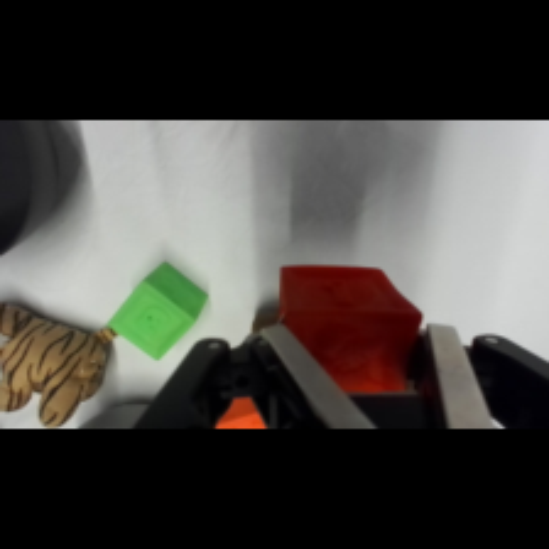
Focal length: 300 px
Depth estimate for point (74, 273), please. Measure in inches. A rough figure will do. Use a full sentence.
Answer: The z-distance from the camera to point (74, 273) is 11 inches.
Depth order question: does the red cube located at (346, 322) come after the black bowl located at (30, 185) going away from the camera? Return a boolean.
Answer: False
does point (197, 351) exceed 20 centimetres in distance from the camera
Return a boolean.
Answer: False
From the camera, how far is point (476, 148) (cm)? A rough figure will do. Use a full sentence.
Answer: Point (476, 148) sits 24 centimetres from the camera.
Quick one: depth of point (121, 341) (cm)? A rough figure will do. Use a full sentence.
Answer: Point (121, 341) has a depth from the camera of 31 centimetres.
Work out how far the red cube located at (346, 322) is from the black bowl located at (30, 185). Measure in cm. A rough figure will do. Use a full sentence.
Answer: The red cube located at (346, 322) and the black bowl located at (30, 185) sit about 22 centimetres from each other.
